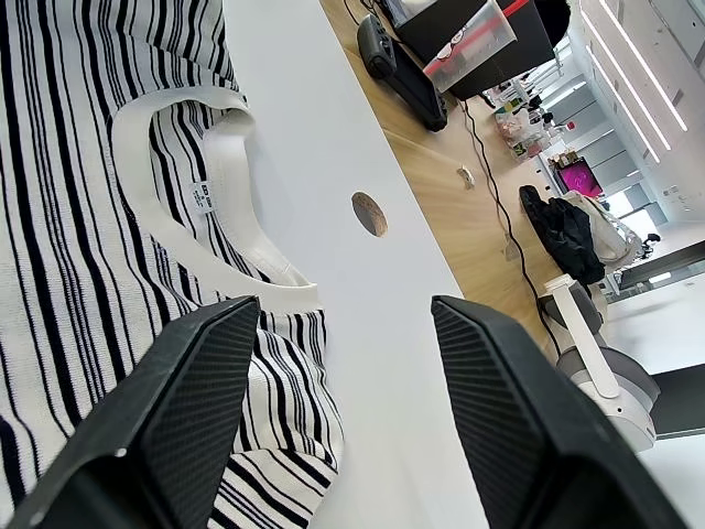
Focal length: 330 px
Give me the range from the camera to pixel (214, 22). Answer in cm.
It's about 21.3 centimetres away.
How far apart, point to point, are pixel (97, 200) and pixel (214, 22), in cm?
Approximately 14.8 centimetres.
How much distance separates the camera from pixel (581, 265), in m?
Roughly 1.054 metres from the viewpoint.
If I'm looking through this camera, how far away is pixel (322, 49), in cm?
It's roughly 40.1 centimetres from the lens.
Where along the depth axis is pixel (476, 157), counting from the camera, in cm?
Somewhere near 79.3 centimetres.
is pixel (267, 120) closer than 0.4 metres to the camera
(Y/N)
Y.
